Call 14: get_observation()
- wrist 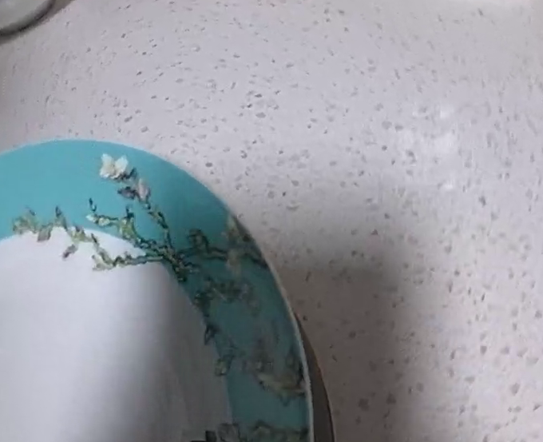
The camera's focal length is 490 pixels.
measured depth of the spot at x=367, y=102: 22.2 cm
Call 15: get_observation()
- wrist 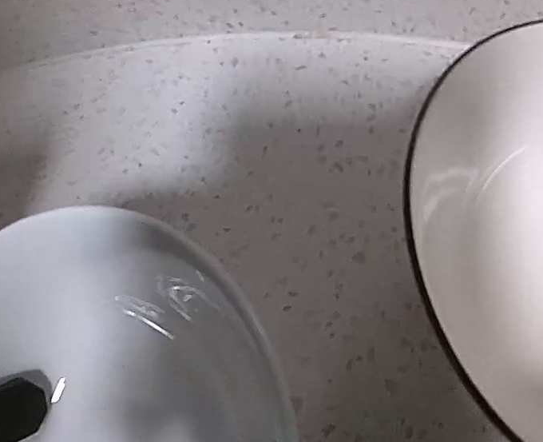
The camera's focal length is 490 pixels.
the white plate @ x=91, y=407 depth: 14.6 cm
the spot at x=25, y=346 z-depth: 14.0 cm
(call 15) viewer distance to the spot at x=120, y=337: 14.8 cm
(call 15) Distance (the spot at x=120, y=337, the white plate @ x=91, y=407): 2.7 cm
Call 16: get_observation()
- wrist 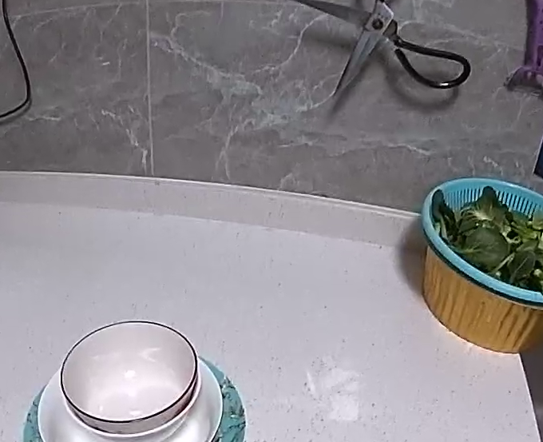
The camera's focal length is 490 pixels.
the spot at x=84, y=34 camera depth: 87.7 cm
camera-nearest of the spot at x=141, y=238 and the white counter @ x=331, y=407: the white counter @ x=331, y=407
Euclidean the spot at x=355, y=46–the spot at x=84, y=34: 51.1 cm
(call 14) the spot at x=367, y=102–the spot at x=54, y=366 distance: 17.5 cm
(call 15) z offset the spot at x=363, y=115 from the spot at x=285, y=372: 3.5 cm
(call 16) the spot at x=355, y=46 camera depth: 82.4 cm
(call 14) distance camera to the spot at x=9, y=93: 26.5 cm
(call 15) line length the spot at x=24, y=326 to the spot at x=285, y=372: 8.7 cm
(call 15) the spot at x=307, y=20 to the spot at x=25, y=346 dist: 16.8 cm
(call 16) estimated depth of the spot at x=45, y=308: 73.3 cm
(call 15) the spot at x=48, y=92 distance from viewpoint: 25.3 cm
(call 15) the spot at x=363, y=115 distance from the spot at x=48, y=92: 17.5 cm
